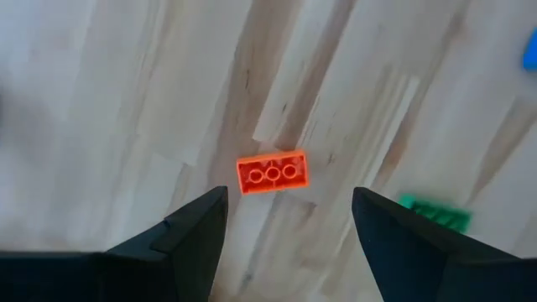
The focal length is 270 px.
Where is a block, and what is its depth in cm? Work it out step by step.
Position in the image: (271, 172)
Opposite edges: (238, 176), (306, 168)
Span in pixels = √((306 - 238)² + (176 - 168)²) = 68 px
Physical span ≈ 6.6 cm
Depth = focal length · physical span / span in pixels = 270 · 6.6 / 68 = 26.2 cm
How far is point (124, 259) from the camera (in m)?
0.042
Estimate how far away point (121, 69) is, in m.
0.259
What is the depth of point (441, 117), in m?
0.272
